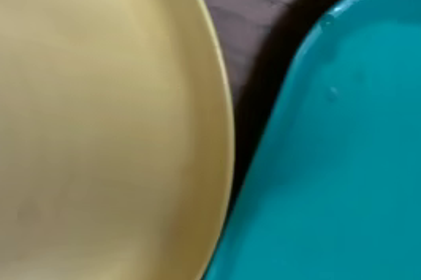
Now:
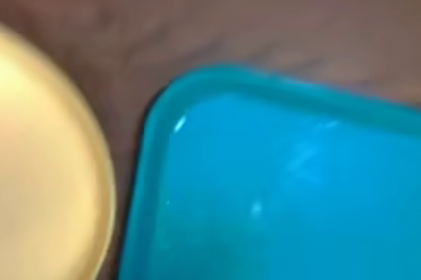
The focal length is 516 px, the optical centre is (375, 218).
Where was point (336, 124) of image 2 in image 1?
out of view
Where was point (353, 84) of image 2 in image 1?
out of view
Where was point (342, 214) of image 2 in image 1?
out of view
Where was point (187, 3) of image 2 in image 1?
out of view
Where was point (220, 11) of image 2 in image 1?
out of view
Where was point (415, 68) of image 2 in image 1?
out of view
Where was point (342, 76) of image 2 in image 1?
out of view
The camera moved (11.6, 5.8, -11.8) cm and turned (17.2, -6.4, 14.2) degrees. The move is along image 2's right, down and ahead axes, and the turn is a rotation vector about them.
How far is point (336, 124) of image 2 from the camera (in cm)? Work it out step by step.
Same point in image 1: out of view, so can't triangulate
Estimated depth ≈ 34.6 cm
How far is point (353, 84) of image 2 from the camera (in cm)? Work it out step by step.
Same point in image 1: out of view, so can't triangulate
Estimated depth ≈ 35.2 cm
